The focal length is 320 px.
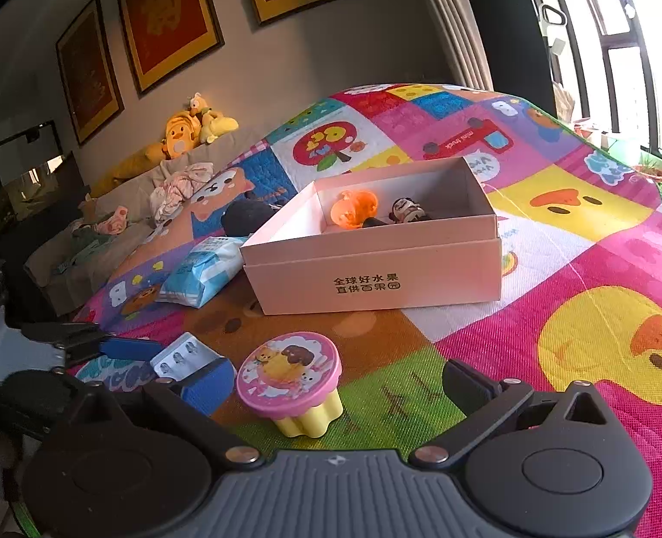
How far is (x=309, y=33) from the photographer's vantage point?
123.1 centimetres

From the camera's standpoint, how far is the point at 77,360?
0.574ft

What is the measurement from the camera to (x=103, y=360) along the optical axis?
0.960 ft

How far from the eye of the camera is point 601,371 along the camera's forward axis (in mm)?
131

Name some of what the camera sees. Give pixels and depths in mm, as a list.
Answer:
- open pink box (375,269): 229 mm
- pink cartoon lid (289,377): 149 mm
- orange toy (354,209): 401 mm

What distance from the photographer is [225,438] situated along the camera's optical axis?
6.1cm

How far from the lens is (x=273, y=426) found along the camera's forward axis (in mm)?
175

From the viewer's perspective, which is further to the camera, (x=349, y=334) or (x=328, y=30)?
(x=328, y=30)

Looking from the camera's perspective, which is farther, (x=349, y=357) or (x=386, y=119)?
(x=386, y=119)

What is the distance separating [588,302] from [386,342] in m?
0.157

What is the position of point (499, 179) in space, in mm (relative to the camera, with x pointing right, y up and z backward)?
(255, 139, -427)

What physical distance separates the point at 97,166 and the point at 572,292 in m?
2.717

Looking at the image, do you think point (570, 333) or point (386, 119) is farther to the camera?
point (386, 119)

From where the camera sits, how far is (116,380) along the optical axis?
0.836 ft

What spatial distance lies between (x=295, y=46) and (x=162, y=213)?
0.997 m

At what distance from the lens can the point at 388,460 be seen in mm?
54

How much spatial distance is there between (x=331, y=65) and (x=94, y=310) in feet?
4.549

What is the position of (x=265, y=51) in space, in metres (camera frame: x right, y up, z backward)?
(-0.327, 1.091, -1.318)
